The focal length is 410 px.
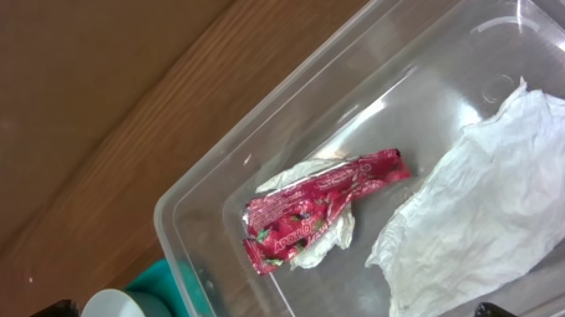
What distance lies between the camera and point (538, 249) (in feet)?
0.821

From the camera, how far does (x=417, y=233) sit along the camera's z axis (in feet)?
0.974

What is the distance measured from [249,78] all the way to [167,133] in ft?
0.399

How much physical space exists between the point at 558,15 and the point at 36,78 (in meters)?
0.438

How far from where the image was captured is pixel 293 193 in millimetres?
316

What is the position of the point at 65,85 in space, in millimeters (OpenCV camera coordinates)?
(-223, -75, 412)

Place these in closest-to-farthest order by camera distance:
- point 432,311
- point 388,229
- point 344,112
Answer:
point 432,311, point 388,229, point 344,112

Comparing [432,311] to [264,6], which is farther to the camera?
[264,6]

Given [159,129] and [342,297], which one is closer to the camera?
[342,297]

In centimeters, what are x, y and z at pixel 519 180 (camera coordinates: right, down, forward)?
(15.6, 1.5, 26.7)

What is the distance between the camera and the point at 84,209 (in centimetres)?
52.3

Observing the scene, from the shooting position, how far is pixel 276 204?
1.040 ft

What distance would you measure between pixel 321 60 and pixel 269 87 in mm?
138

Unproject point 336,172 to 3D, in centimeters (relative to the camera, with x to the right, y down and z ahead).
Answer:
(4.1, 1.1, 30.7)

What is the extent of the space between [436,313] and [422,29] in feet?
0.682

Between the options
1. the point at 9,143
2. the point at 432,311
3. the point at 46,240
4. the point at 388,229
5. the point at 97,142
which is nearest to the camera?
the point at 432,311

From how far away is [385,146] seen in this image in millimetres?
329

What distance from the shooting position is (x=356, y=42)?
0.874 ft

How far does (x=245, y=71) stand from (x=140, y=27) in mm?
111

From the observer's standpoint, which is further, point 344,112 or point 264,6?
point 264,6

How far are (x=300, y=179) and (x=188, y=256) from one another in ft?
0.349

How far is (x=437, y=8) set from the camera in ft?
0.978

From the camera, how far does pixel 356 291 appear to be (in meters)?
0.326
